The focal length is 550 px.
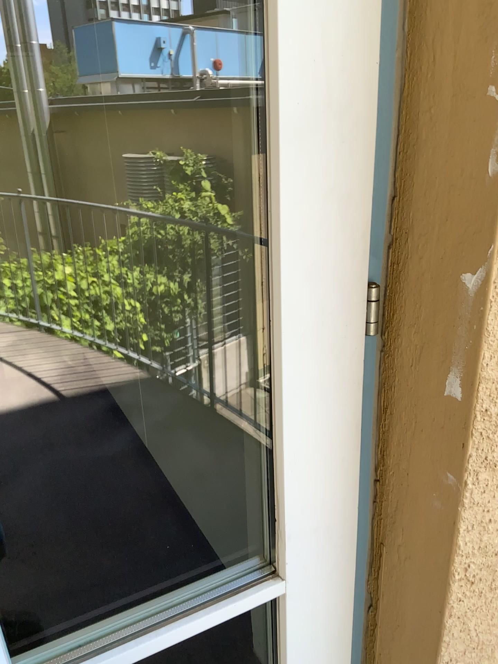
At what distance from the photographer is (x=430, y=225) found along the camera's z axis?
24.8 inches

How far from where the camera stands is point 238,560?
1.82 meters

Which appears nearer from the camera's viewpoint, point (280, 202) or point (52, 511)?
point (280, 202)

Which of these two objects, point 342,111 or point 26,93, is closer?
point 342,111

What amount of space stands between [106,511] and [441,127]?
2147mm

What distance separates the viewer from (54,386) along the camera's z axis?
3.61 meters

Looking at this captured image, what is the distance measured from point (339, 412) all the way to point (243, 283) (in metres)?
0.50

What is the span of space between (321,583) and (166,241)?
124 centimetres

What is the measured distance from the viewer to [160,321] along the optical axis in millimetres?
1987

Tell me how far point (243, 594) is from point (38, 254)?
2.97 metres

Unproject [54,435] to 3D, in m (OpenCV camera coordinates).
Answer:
(-1.00, 0.58, 2.88)

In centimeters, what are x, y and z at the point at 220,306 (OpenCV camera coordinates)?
(-8, -5, 158)

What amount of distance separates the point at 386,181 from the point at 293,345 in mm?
226

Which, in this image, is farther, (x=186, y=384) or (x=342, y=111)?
(x=186, y=384)

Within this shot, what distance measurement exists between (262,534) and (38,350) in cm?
276

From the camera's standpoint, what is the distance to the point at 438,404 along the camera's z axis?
678 millimetres

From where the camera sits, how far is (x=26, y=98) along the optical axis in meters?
3.19

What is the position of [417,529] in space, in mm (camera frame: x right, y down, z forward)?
(233, 281, 762)

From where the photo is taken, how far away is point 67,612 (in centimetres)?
186

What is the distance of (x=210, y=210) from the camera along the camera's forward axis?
4.89 feet

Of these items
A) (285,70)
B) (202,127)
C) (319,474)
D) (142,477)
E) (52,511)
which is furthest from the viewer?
(142,477)

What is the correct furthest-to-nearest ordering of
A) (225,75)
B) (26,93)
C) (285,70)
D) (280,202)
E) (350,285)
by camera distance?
(26,93)
(225,75)
(350,285)
(280,202)
(285,70)

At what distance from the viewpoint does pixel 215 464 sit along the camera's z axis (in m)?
1.85
